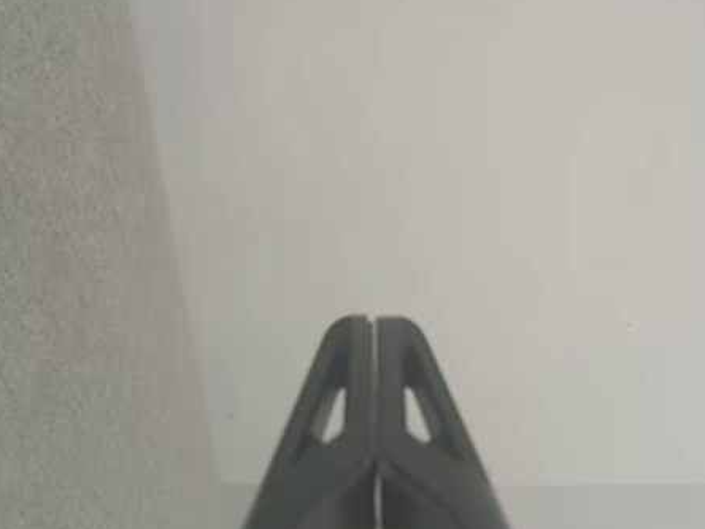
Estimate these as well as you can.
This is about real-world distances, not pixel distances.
dist the point at (102, 46) to the point at (183, 428)?
around 232 millimeters

How far is the point at (121, 440) from me, looking through this camera?
around 376 millimeters

Work out how far the point at (89, 321) is from the camera's viewpoint.
around 336 millimeters

How far do you reckon the point at (75, 169) is from the point at (86, 388)?
around 92 millimeters

How far is the point at (75, 169) from where the picture was taken?
around 328 millimeters

